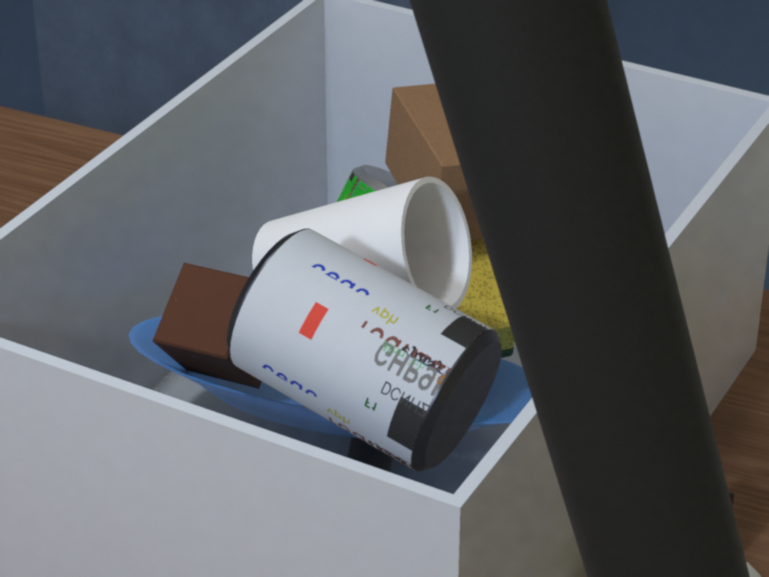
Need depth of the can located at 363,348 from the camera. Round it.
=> Roughly 91 cm
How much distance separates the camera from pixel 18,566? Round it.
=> Roughly 101 cm
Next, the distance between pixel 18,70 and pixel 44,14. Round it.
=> Roughly 57 cm
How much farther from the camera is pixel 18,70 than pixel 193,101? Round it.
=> Roughly 209 cm
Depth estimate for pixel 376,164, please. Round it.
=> Roughly 129 cm
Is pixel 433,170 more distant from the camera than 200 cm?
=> No
